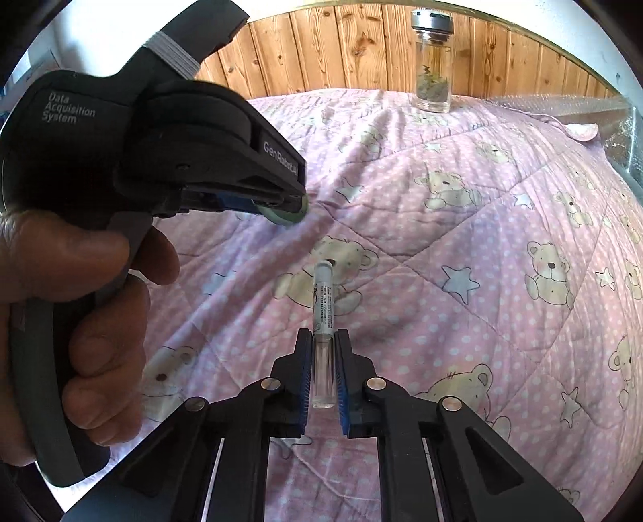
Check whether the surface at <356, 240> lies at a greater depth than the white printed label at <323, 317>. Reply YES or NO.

YES

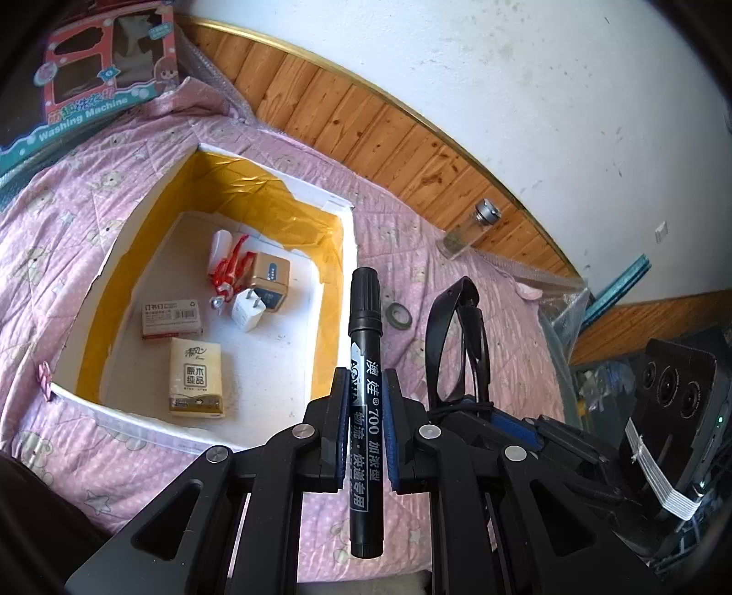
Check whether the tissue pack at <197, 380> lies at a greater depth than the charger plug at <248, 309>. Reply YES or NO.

NO

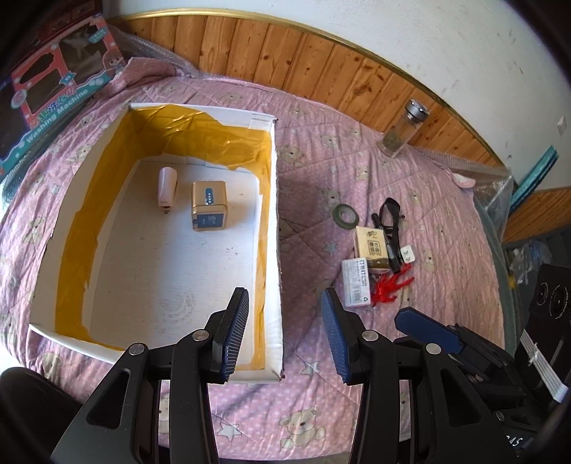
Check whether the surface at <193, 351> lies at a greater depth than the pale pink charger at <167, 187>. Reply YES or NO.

NO

